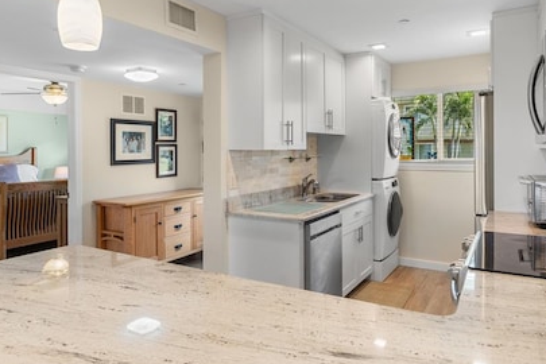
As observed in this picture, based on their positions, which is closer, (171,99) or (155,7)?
(155,7)

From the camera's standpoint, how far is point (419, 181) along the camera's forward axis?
4.86 meters

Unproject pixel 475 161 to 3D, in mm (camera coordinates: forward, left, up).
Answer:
(4115, -1987, 217)

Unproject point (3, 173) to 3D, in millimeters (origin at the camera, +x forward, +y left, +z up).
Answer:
(6546, 4316, 152)

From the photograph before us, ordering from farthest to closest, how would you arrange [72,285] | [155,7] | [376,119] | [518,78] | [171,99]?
[171,99] > [376,119] > [518,78] > [155,7] > [72,285]

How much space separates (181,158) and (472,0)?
4238 millimetres

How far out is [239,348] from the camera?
923 mm

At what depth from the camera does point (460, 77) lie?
4580 millimetres

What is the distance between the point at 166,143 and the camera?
5.64 meters

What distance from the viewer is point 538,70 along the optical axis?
1.93 m

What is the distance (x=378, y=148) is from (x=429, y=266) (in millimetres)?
1537

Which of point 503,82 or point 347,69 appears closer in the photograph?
point 503,82

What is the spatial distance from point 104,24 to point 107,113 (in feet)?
8.60

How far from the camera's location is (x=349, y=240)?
151 inches

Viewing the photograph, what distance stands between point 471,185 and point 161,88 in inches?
154

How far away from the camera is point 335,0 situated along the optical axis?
282 cm

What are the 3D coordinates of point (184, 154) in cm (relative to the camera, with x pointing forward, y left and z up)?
(597, 129, 41)

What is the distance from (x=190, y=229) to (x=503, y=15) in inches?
156

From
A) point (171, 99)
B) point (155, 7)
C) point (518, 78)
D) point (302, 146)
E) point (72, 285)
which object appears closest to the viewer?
point (72, 285)

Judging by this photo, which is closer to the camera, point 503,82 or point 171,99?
point 503,82

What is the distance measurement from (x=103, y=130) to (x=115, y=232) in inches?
47.2

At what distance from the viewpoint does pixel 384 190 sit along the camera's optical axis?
14.5 feet

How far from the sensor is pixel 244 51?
311 cm
